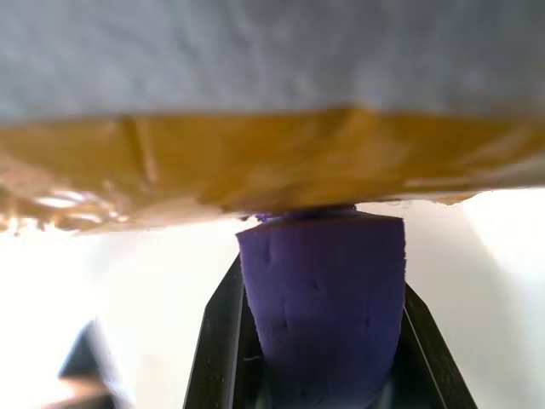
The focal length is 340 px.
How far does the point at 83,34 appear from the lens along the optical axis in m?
0.041

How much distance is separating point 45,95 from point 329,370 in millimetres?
62

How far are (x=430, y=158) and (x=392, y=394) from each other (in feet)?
0.145

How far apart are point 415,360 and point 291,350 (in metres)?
0.023

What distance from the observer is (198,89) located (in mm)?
46

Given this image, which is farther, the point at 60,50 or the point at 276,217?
the point at 276,217

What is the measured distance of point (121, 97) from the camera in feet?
0.150

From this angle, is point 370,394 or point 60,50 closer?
point 60,50

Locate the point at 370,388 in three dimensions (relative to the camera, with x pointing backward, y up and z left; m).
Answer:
(-0.062, -0.034, -0.018)

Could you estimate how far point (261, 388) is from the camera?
0.204ft

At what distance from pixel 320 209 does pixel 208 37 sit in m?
0.033

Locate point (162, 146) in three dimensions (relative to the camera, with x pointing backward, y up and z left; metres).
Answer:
(-0.051, 0.009, 0.017)

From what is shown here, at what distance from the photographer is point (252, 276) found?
0.058 metres

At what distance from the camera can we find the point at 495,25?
0.042 m

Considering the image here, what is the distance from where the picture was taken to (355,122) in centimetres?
5.0

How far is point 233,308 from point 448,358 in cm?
4.1

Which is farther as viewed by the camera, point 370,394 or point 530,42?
point 370,394

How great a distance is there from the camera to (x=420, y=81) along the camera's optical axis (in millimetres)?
47

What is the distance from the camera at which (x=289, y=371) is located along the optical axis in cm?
6.1

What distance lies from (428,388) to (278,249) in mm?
35

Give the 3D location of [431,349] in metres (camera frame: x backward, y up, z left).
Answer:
(-0.061, -0.026, -0.029)
